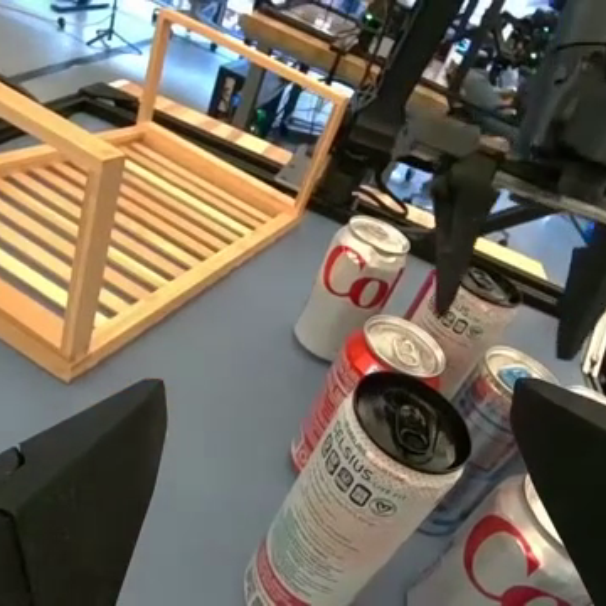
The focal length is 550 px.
**Question:** Which way should a virtual pan shift the view, right or left, so that the silver can at x=504, y=564 drifts toward the centre?
1. right
2. left
**Answer:** 1

**Question:** To grab the red can at x=391, y=345, should the gripper head left or right in the camera's view?
1. right
2. left
**Answer:** 1

**Question:** In the camera image, is it false that the red can at x=391, y=345 isn't on the silver can at x=504, y=564's left?
1. no
2. yes
**Answer:** 2

